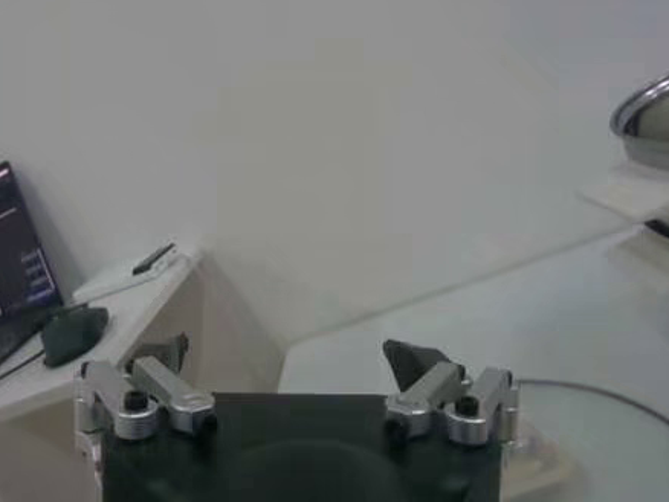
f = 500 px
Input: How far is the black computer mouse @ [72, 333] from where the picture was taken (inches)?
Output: About 21.3 in
